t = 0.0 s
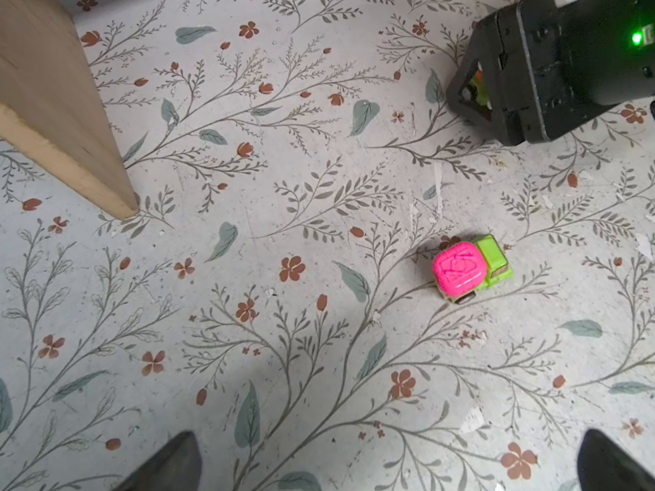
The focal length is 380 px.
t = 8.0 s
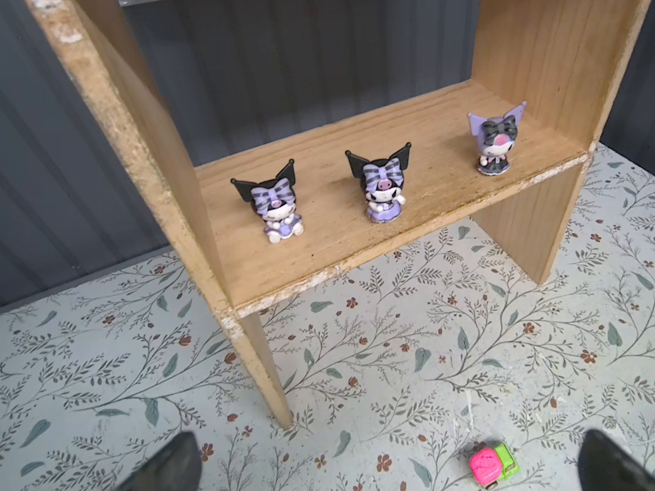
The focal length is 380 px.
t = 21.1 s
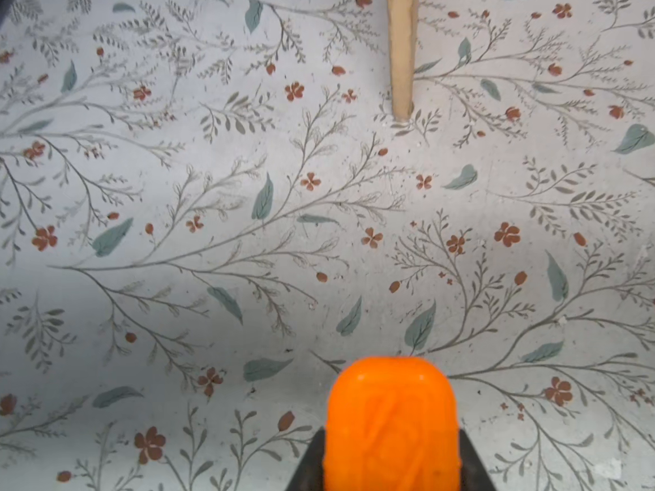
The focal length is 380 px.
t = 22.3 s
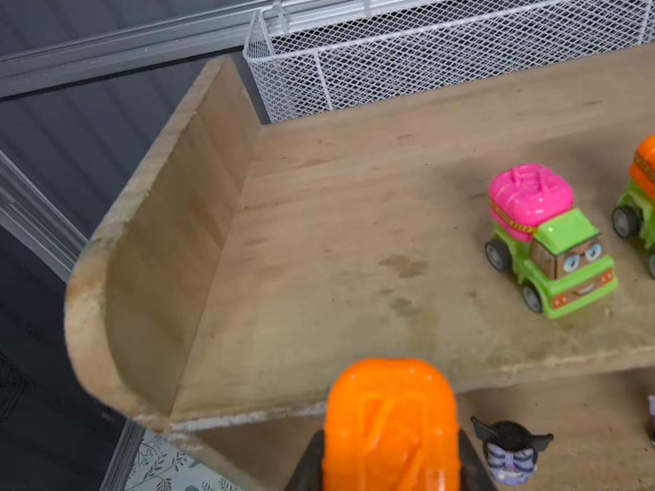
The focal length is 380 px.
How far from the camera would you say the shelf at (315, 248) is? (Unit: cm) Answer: 19.3 centimeters.
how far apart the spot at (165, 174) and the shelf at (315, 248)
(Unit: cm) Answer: 7.2 centimeters.
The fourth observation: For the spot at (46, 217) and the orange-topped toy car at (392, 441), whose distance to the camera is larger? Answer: The spot at (46, 217).
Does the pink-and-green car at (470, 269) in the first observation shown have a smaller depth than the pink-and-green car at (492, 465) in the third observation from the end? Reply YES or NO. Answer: YES.
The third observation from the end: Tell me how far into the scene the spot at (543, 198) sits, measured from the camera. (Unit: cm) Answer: 44.2 centimeters.
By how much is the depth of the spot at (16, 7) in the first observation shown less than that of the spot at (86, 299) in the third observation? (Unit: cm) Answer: 4.0 centimeters.
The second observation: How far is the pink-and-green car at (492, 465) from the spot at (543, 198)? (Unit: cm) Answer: 29.2 centimeters.
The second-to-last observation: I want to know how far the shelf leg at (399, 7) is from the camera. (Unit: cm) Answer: 20.0 centimeters.
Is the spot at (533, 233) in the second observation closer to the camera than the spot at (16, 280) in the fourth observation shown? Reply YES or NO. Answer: YES.
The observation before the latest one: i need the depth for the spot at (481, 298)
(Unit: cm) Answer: 23.6 centimeters.
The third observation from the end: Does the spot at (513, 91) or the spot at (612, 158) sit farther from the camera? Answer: The spot at (612, 158).
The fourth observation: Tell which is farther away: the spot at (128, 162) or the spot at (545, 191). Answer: The spot at (128, 162).
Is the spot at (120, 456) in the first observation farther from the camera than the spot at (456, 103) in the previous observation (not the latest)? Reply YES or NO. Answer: NO.
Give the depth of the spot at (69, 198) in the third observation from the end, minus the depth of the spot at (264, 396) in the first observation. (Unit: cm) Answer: 38.9 centimeters.
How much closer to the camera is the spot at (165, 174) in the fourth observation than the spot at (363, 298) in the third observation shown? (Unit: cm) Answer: 7.3 centimeters.
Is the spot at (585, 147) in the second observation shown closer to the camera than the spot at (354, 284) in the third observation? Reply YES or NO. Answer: NO.
